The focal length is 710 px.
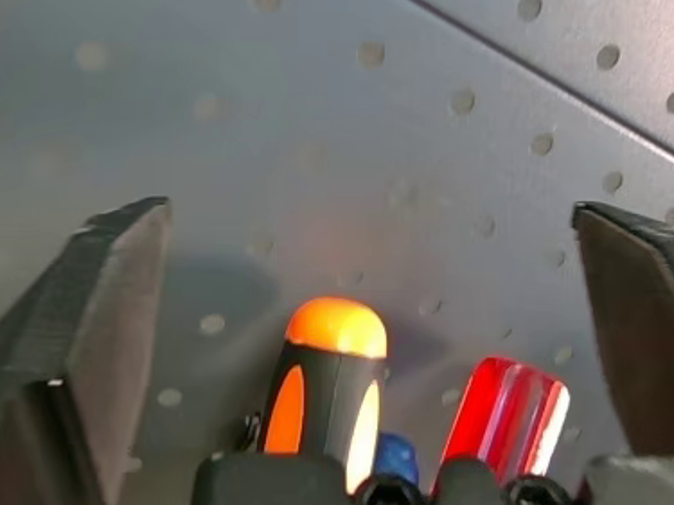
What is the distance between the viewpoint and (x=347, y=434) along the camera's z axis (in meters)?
0.164

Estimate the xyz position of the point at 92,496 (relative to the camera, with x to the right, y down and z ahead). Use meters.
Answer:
(-0.029, 0.029, 0.086)

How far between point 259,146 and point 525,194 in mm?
67

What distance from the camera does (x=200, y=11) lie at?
13.1 centimetres

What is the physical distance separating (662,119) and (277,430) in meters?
0.119

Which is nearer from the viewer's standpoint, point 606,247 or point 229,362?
point 606,247

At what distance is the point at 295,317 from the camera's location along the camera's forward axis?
0.573ft

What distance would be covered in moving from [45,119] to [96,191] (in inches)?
0.72

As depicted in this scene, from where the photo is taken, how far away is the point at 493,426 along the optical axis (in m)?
0.160

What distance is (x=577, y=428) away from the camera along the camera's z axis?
0.227 meters

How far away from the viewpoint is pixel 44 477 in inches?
3.09

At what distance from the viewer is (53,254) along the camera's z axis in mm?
151

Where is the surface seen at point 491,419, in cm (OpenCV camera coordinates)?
(3.4, 3.6, 16.0)

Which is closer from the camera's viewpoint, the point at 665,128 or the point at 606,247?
the point at 606,247

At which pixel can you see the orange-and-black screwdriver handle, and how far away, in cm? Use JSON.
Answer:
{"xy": [328, 367], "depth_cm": 16.6}

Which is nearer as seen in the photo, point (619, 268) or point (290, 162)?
point (619, 268)

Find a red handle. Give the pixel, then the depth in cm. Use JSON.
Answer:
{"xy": [507, 410], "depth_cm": 15.9}

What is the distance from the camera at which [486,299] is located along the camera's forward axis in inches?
7.42

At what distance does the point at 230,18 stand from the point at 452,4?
0.046m
